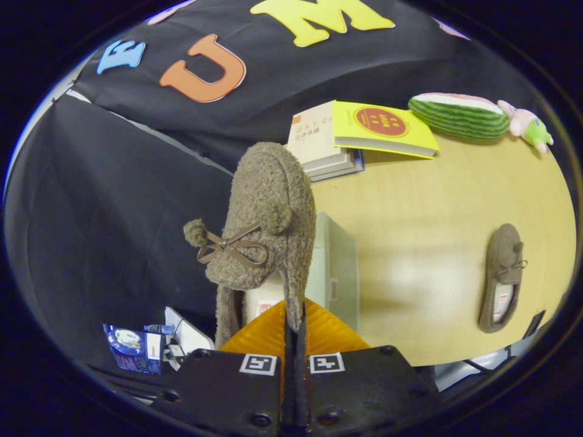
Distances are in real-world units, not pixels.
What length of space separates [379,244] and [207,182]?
0.888 metres

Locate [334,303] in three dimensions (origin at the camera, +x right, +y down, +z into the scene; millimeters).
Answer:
(64, 145, 269)

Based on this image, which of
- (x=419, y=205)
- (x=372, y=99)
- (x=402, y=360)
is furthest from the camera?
(x=372, y=99)

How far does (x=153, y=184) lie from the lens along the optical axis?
764mm

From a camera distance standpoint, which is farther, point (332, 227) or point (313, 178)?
point (313, 178)

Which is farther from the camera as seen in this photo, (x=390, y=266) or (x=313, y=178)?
(x=313, y=178)

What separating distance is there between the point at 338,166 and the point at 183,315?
1143mm

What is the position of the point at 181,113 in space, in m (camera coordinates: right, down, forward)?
(-0.475, -0.529, 0.648)

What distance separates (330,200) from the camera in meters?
0.540

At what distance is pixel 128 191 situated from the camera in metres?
0.673

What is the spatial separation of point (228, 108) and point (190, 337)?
43.70 inches

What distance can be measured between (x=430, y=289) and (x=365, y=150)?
0.455 meters

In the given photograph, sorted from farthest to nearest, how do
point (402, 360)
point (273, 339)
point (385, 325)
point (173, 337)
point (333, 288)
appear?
point (173, 337) > point (385, 325) > point (333, 288) > point (273, 339) > point (402, 360)

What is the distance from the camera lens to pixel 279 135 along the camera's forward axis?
77.9 cm

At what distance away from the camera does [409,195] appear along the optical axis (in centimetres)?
40.3

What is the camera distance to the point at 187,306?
2.994 ft

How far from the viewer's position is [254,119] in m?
0.702

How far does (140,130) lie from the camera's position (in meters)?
0.649

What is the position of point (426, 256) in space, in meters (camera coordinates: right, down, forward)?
(0.274, 0.085, 0.332)

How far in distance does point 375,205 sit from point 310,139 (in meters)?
0.261

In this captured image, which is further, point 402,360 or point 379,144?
point 379,144

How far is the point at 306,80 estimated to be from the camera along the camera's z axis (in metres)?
0.504

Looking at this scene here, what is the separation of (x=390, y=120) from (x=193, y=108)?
0.736 metres
